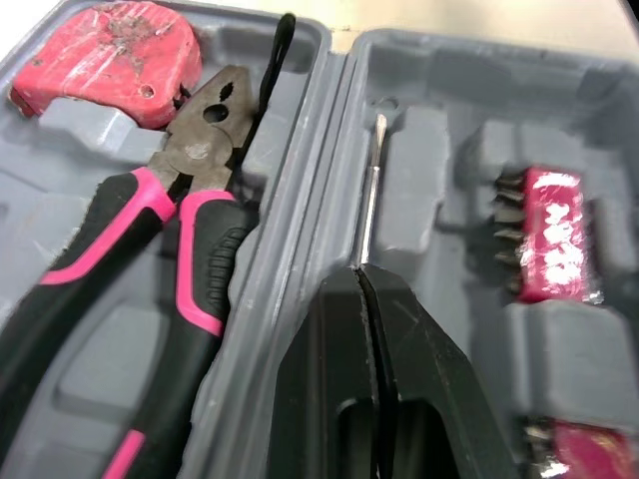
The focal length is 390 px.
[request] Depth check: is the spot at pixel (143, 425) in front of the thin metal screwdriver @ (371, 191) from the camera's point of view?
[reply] yes
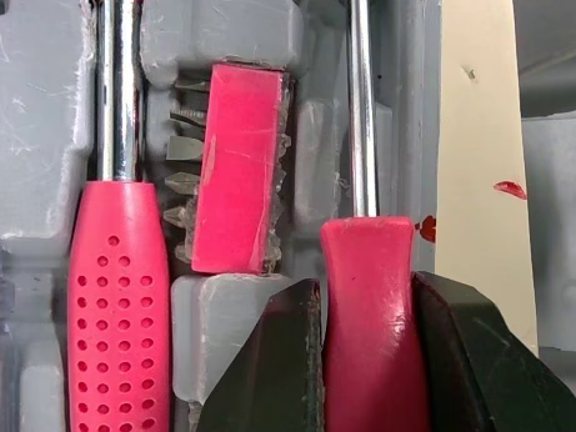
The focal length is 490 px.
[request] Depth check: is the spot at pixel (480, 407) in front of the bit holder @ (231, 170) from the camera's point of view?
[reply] yes
